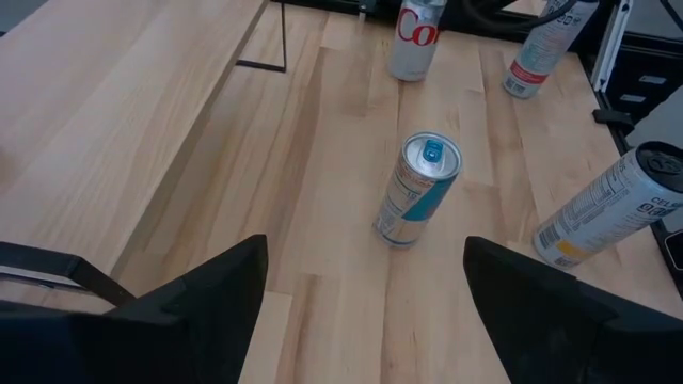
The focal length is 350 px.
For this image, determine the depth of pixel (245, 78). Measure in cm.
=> ~52.1 cm
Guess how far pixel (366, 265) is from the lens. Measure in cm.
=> ~37.4 cm
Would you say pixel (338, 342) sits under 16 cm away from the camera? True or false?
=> false
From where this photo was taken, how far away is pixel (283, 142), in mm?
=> ~458 mm
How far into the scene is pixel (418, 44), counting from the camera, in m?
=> ~0.493 m
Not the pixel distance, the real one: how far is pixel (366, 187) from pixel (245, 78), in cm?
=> ~25.9 cm
